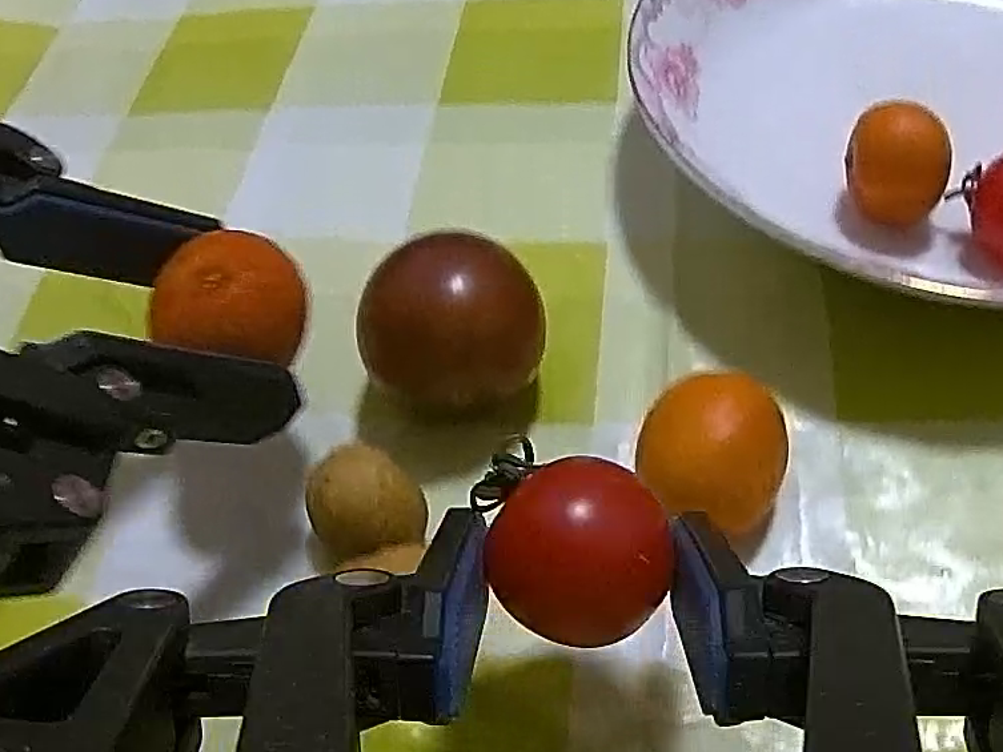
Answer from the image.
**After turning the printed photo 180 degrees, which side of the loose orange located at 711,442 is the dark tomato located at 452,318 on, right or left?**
Right.

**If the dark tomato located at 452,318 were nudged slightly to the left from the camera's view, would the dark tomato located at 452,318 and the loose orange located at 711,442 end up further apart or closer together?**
Further apart.

